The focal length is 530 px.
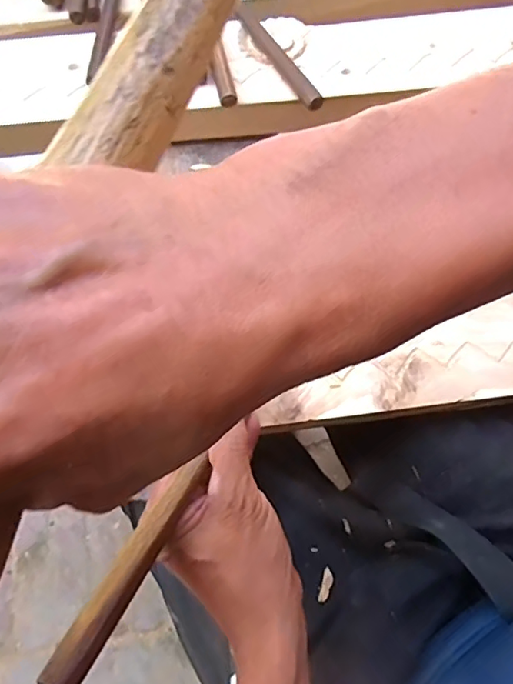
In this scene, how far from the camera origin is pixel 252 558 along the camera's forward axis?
310 millimetres

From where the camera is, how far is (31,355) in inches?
4.50

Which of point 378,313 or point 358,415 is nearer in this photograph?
point 378,313

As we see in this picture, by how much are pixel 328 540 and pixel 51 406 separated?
390mm

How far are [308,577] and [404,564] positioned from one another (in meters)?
0.085

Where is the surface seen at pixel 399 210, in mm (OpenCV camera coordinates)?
(34, -31, 124)

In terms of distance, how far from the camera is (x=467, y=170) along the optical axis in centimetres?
12.6

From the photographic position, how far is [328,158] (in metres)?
0.126

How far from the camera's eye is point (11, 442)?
0.376 feet

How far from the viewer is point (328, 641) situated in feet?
1.284

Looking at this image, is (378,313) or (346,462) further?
(346,462)

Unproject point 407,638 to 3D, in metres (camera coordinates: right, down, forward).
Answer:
(0.103, 0.200, 0.375)

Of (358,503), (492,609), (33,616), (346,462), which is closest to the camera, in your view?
(492,609)

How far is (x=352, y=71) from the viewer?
52.9 cm

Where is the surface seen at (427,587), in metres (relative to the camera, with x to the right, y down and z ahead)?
(0.119, 0.170, 0.381)

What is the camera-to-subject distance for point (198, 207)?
128 millimetres

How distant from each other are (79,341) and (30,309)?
0.040ft

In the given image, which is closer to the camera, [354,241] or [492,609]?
[354,241]

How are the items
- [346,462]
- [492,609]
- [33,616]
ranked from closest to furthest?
[492,609] < [346,462] < [33,616]

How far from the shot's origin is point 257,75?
52.6 centimetres

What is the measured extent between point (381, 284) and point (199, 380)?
0.047 m

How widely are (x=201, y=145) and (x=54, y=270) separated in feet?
1.577

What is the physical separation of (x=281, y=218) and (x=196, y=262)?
2.2 centimetres
